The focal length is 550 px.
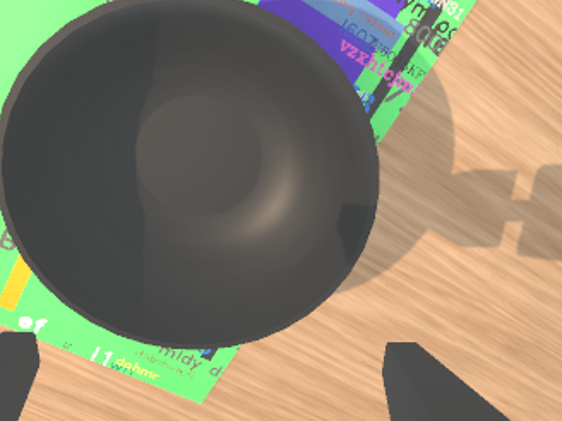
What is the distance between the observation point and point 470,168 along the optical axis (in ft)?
0.880

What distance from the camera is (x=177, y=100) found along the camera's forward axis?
24.0 centimetres

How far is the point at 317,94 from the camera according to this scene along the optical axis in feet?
0.724

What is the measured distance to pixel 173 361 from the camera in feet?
0.989

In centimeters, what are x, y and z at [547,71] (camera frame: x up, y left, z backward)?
(6.2, -11.9, -25.2)

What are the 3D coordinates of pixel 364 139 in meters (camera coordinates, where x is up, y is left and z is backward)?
(0.026, -0.031, -0.207)

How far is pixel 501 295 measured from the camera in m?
0.299

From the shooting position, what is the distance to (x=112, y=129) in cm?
24.1

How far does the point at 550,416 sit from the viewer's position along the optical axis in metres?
0.339

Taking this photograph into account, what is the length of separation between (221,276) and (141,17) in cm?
12.0

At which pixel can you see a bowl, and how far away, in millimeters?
(185, 170), 253 millimeters

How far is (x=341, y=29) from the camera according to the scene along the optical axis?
9.36 inches
